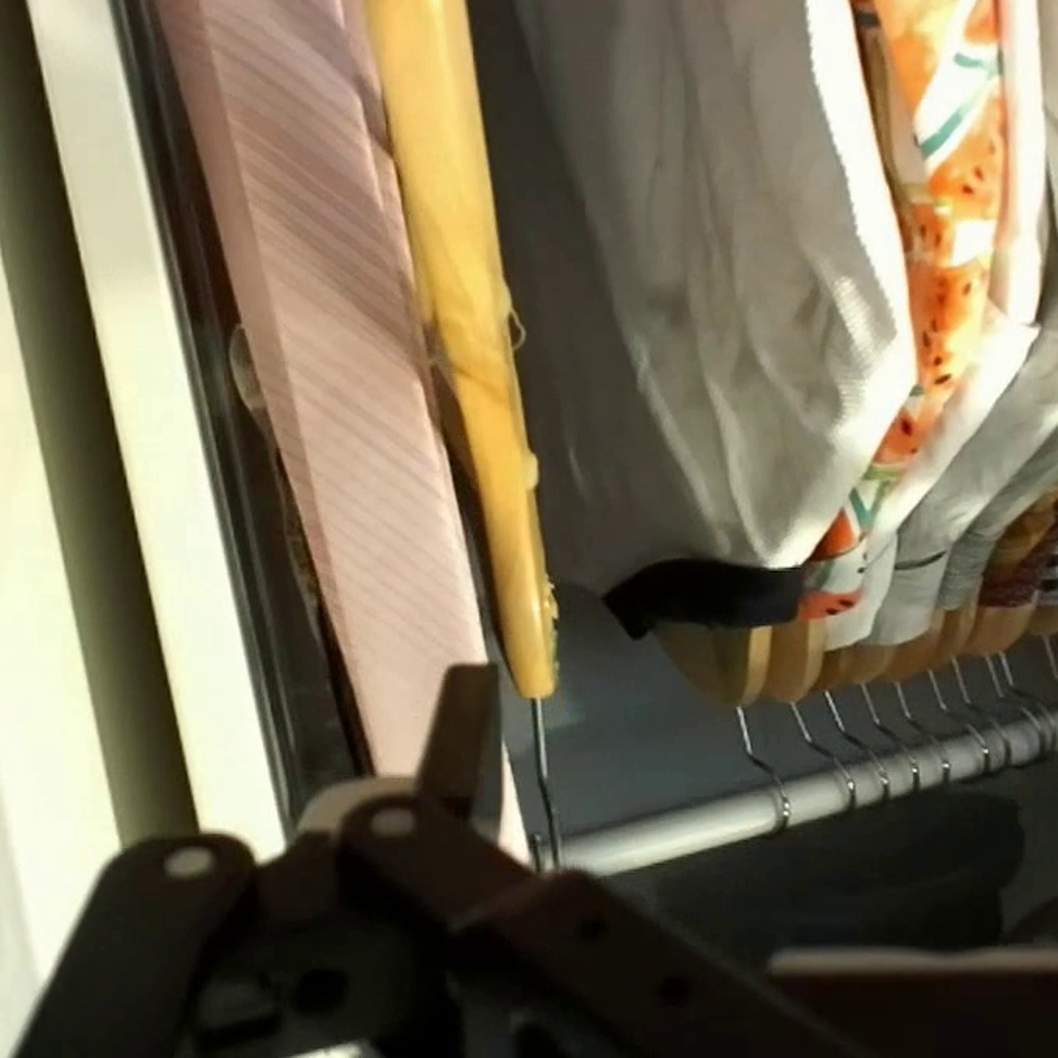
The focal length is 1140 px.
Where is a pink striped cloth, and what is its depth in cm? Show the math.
Location: (338, 389)
Edge pixels: (263, 391), (424, 348)
Size in pixels = √((424 − 263)² + (391 − 348)²) = 167 px
Real size ≈ 4.3 cm
Distance = focal length × real size / size in pixels = 1140 × 4.3 / 167 = 29.4 cm
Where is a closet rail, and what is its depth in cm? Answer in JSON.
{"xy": [679, 830], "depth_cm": 60.3}
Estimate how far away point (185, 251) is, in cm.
29.8
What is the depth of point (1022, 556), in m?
0.57
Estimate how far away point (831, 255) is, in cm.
43.2
